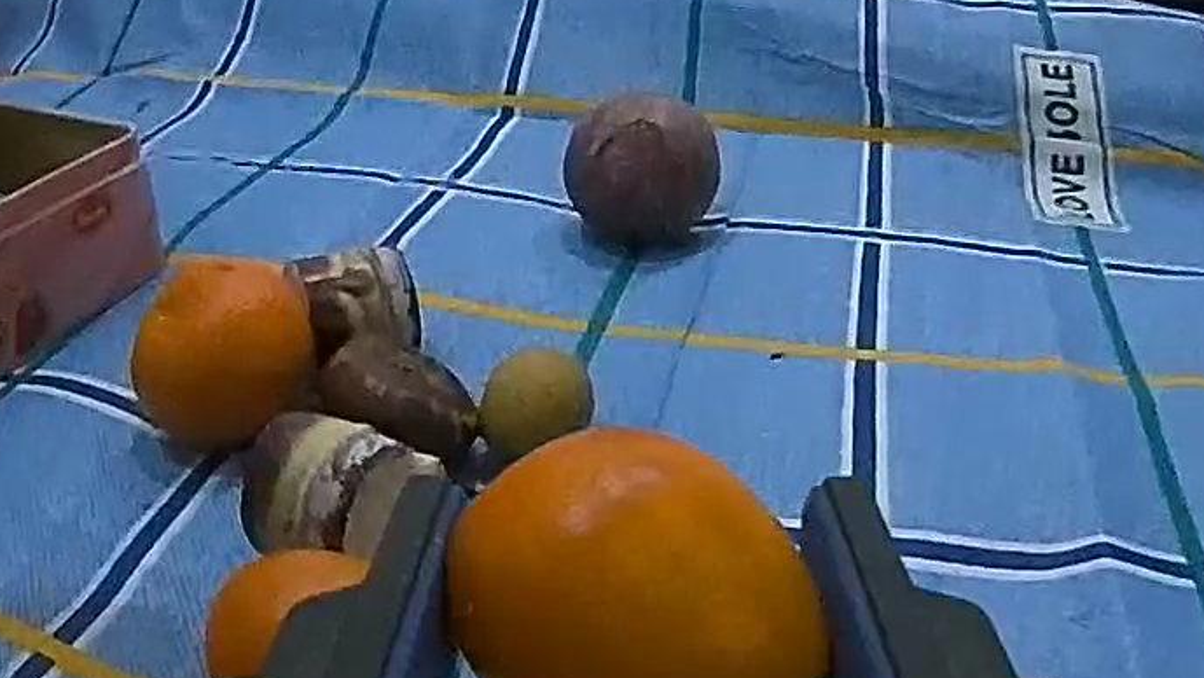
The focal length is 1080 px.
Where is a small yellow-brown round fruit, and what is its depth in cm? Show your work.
Location: (542, 394)
Edge pixels: (480, 421), (588, 370)
Size in the image = sqrt((588 - 480)**2 + (421 - 370)**2) = 119 px
True size ~ 2.7 cm
Depth = focal length * true size / size in the image = 1080 * 2.7 / 119 = 24.5 cm
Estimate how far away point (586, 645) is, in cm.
9.3
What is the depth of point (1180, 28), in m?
0.41
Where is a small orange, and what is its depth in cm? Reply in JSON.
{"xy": [222, 353], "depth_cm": 23.5}
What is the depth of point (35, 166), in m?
0.35
